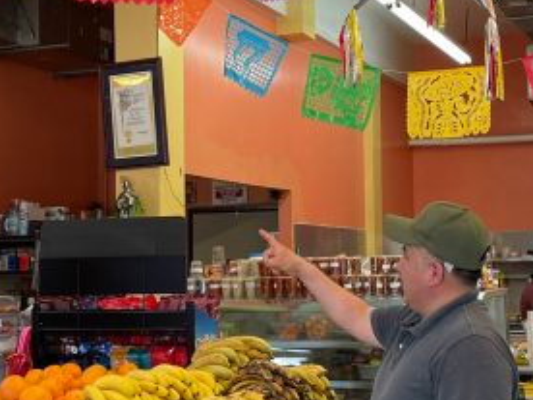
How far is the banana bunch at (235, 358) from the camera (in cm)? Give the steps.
Edge pixels: (193, 370), (259, 337)
Real size ≈ 32.9 cm
Size in pixels = √((259 - 193)² + (370 - 337)²) = 74 px
Focal length ≈ 950 px
Depth = focal length × real size / size in pixels = 950 × 32.9 / 74 = 422.4 cm
